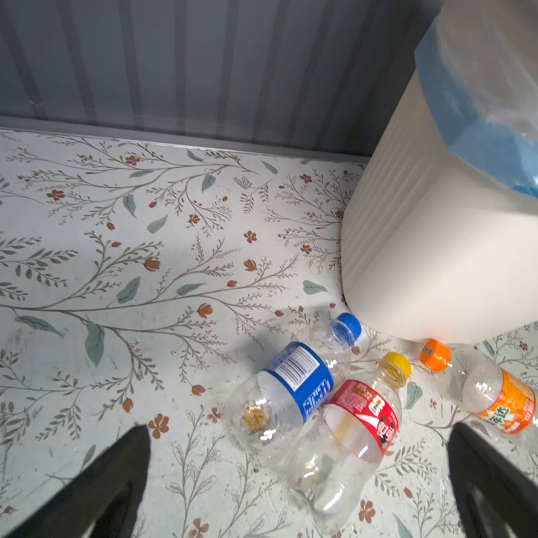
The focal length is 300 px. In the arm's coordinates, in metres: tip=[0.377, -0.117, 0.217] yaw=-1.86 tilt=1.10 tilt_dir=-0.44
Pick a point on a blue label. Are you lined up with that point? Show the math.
Blue label: pixel (298, 368)
Spot straight below the gripper: (226, 476)
Gap right in the picture ≈ 0.045 m
Gap up in the picture ≈ 0.070 m
Picture right, in the arm's axes = (cos(yaw), sin(yaw)) = (cos(-1.86), sin(-1.86)) = (-0.285, -0.958)
Picture up, in the arm's axes = (-sin(yaw), cos(yaw)) = (0.958, -0.285)
Move = gap right × picture right + gap up × picture up = 0.045 × (-0.285, -0.958) + 0.070 × (0.958, -0.285) = (0.054, -0.063) m
Target = tip + move = (0.377, -0.117) + (0.054, -0.063) = (0.431, -0.180) m
Length of the move = √(0.054² + (-0.063)²) = 0.083 m
Lined up (within 0.02 m)? 0.083 ≥ 0.02, so no
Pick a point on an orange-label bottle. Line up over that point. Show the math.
Orange-label bottle: pixel (510, 411)
Spot straight below the gripper: (226, 476)
Gap right in the picture ≈ 0.276 m
Gap up in the picture ≈ 0.050 m
Picture right, in the arm's axes = (cos(yaw), sin(yaw)) = (cos(-1.86), sin(-1.86)) = (-0.285, -0.958)
Picture up, in the arm's axes = (-sin(yaw), cos(yaw)) = (0.958, -0.285)
Move = gap right × picture right + gap up × picture up = 0.276 × (-0.285, -0.958) + 0.050 × (0.958, -0.285) = (-0.031, -0.279) m
Target = tip + move = (0.377, -0.117) + (-0.031, -0.279) = (0.346, -0.396) m
Length of the move = √((-0.031)² + (-0.279)²) = 0.281 m
Lined up already (within 0.02 m)? 0.281 ≥ 0.02, so no
